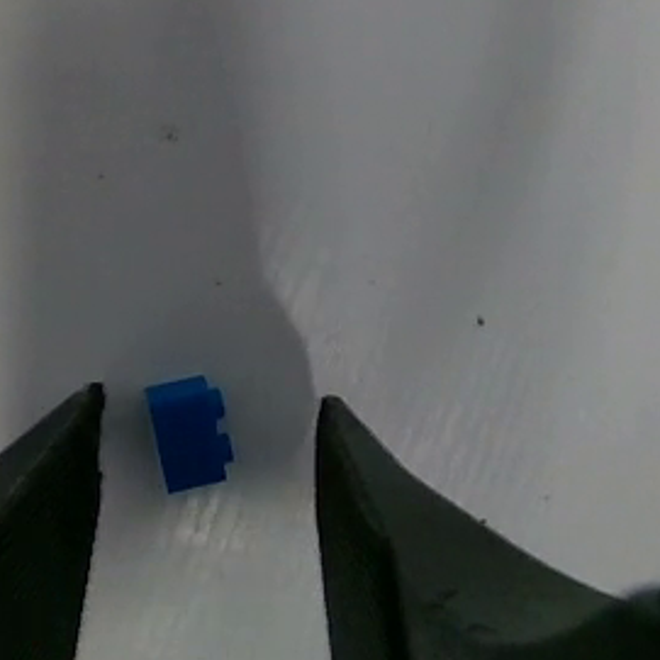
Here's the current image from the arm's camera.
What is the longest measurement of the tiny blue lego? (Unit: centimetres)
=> 1.7cm.
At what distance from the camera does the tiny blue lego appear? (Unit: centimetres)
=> 15.1cm.
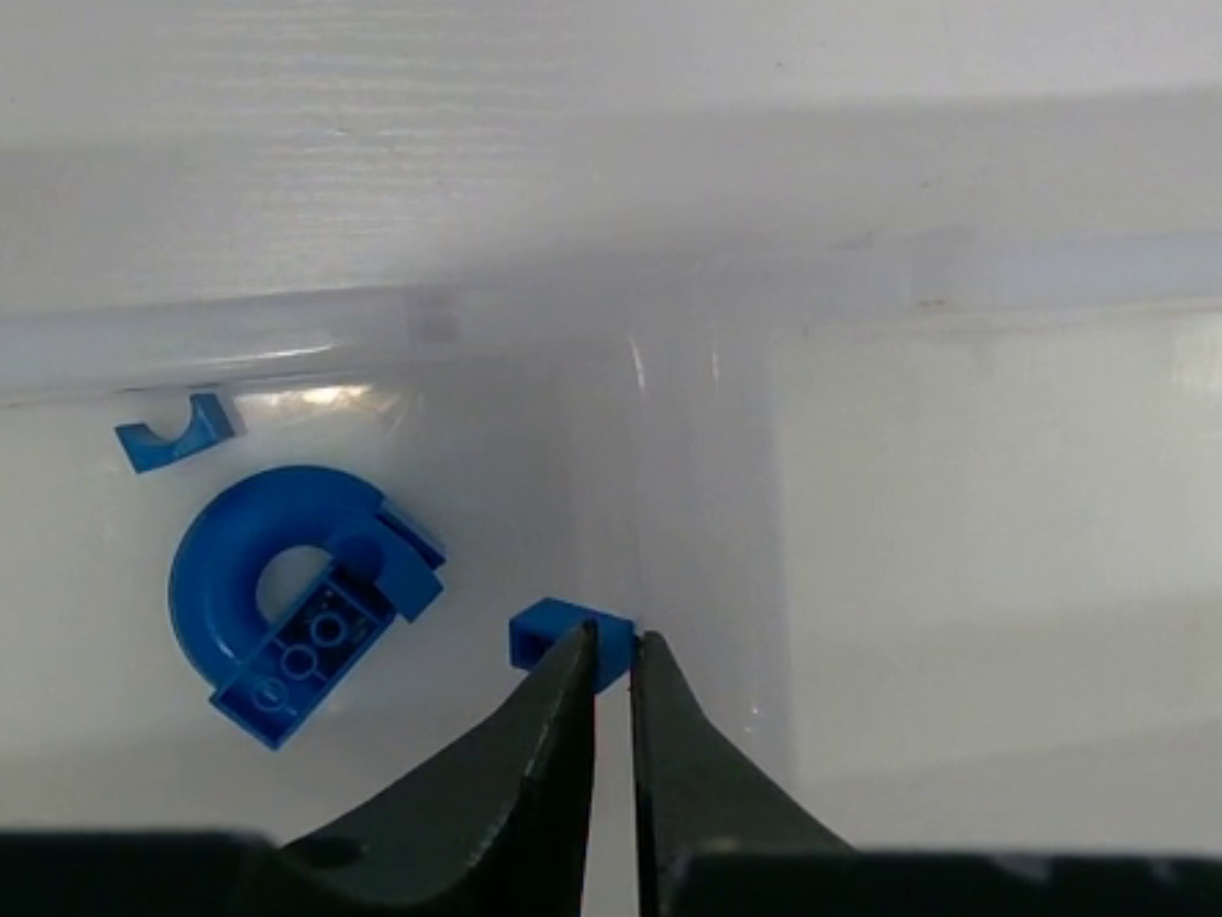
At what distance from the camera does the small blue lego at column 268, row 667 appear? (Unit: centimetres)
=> 19.8cm.
